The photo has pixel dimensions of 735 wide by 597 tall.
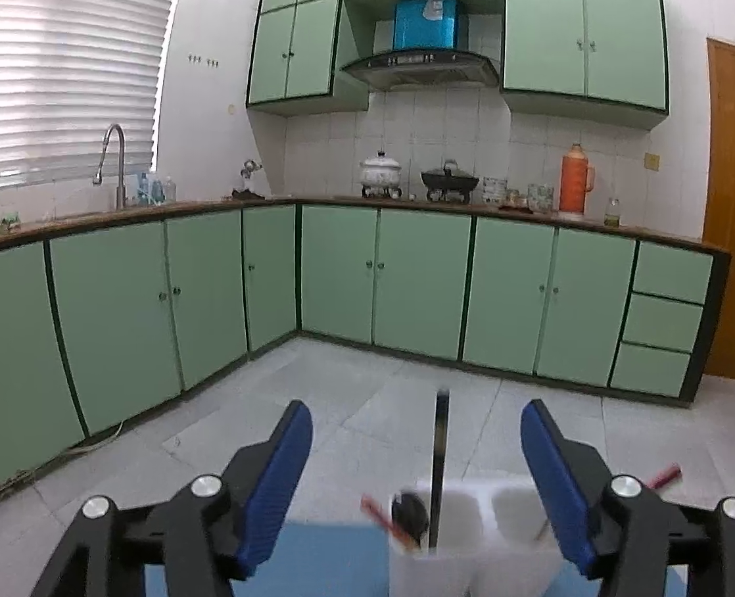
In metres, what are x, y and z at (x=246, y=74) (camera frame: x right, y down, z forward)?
(-0.790, -1.380, 2.167)

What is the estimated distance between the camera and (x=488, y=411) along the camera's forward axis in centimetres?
154.1

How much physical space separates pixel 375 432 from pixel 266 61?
2.138 metres

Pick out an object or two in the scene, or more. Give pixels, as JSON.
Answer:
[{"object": "black ladle", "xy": [439, 470]}]

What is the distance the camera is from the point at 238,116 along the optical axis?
7.267 feet

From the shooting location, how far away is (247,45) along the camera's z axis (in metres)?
2.088

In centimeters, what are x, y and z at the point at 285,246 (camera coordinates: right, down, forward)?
(-42.7, -27.0, 206.6)

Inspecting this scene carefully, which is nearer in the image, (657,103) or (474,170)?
(657,103)

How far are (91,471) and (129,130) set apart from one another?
1.480 meters

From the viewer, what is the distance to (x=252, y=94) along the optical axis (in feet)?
7.217

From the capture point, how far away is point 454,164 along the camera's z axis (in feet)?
6.282

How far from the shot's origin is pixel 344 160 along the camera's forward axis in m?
2.506

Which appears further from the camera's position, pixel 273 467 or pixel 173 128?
pixel 173 128

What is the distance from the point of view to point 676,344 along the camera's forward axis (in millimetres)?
1387

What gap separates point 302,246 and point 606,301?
1.527m

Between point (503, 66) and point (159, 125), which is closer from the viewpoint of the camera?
point (503, 66)

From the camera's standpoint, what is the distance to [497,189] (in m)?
1.712

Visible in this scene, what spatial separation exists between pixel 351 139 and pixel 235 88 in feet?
2.682
